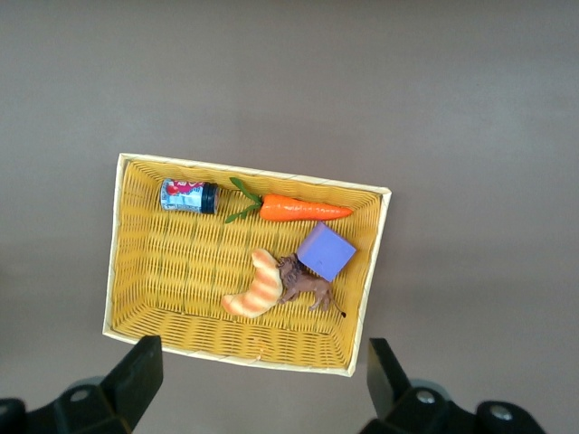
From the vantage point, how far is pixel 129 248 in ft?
1.76

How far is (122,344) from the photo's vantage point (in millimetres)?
592

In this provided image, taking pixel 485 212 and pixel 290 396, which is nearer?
pixel 485 212

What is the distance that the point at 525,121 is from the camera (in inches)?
21.49

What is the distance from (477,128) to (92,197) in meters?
0.62

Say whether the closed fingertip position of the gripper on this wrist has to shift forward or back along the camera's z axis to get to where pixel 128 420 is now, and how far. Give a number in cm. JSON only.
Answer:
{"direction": "back", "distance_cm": 4.8}

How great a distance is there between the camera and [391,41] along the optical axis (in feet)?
1.75

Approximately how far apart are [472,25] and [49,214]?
73.3 cm

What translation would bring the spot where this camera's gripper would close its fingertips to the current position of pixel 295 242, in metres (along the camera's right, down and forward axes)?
(0.017, -0.020, 0.405)

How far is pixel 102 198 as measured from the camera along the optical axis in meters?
0.56

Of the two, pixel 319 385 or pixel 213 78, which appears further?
pixel 319 385

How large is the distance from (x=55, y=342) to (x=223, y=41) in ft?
1.88

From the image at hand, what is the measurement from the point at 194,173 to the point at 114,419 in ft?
1.46

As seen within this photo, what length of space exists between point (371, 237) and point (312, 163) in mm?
149

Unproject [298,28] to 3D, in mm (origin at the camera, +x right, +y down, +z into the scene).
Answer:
(11, -290, 531)

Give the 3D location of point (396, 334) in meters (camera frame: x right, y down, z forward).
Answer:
(0.176, 0.196, 0.587)

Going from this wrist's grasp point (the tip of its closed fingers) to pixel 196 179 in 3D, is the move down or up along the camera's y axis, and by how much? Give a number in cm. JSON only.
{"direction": "up", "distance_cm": 11.8}

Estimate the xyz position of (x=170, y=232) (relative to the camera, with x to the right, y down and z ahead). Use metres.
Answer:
(-0.197, 0.023, 0.568)

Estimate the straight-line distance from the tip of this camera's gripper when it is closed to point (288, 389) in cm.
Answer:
49.7

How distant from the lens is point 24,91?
544 millimetres

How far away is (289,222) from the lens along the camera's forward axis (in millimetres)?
564

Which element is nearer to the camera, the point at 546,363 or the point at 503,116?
the point at 503,116

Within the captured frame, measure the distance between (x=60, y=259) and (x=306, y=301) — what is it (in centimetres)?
41.4

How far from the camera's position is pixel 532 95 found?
1.776 ft

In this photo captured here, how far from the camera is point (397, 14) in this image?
0.53 m
